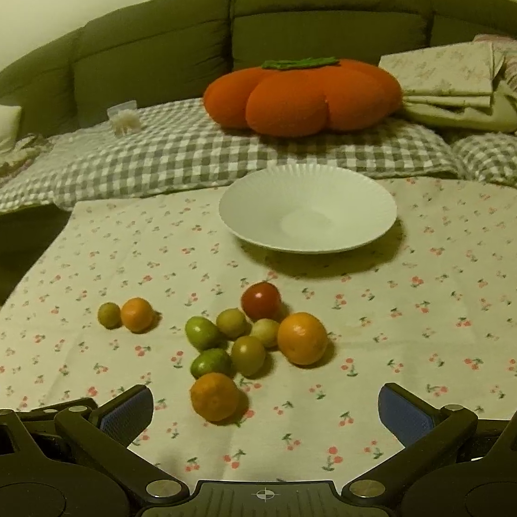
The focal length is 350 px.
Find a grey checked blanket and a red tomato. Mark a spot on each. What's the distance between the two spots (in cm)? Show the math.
Grey checked blanket: pixel (196, 150), depth ≈ 54.4 cm
Red tomato: pixel (260, 300), depth ≈ 31.3 cm
Offset across the image ≈ 28.2 cm
Depth offset = 54.4 − 31.3 = 23.1 cm
Straight-line distance = √(offset across the image² + depth offset²) = √(28.2² + 23.1²) = 36.5 cm
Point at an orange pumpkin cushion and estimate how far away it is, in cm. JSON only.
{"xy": [299, 96], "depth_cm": 46.1}
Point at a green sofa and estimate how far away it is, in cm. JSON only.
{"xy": [313, 43], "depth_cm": 78.8}
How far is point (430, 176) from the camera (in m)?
0.469
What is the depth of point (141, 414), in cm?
11.4
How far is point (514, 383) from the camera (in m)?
0.239
